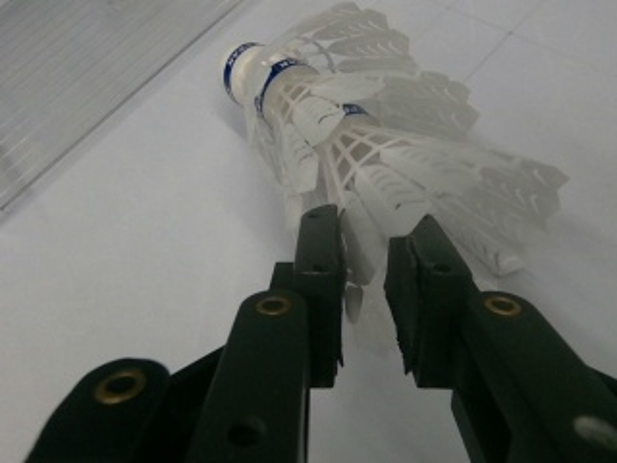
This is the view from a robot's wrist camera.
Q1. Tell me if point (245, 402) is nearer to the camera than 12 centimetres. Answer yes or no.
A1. Yes.

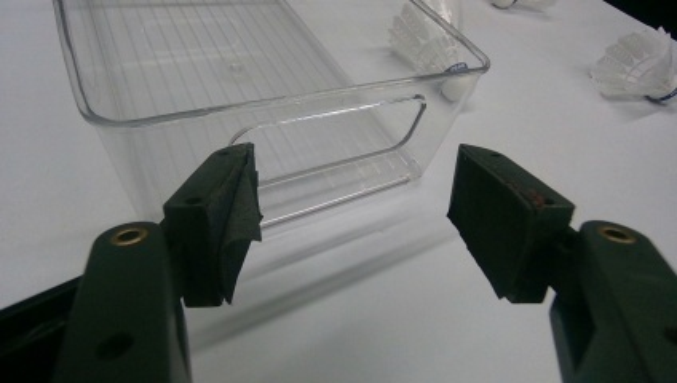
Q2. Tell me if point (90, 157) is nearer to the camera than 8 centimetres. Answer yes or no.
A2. No.

